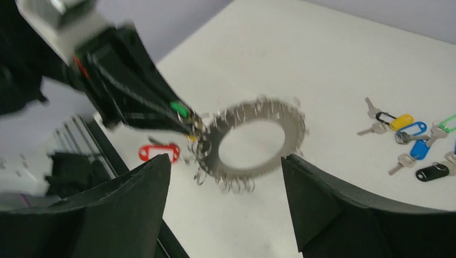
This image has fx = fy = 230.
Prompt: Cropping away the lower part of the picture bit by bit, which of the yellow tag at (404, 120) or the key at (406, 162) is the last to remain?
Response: the yellow tag

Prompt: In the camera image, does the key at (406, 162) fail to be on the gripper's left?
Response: yes

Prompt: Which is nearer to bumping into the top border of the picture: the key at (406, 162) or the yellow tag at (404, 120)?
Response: the yellow tag

